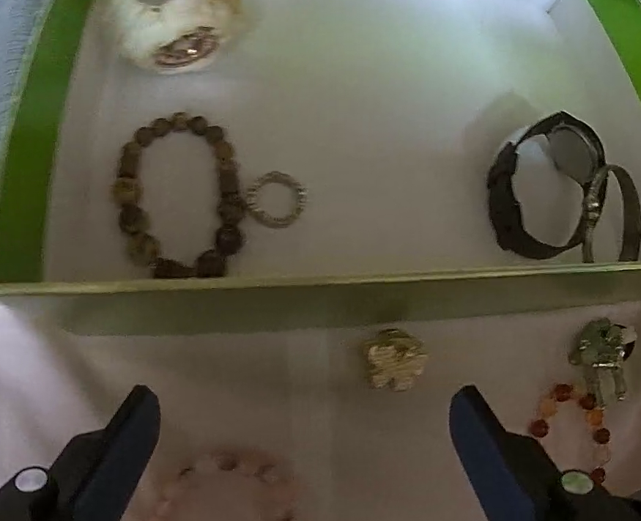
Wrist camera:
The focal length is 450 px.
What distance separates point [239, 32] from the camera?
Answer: 194 millimeters
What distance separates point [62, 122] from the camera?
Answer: 125 millimeters
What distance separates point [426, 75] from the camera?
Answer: 207 millimeters
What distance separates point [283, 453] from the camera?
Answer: 146 millimeters
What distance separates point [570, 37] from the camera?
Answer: 237 millimeters
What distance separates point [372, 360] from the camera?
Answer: 155 millimeters
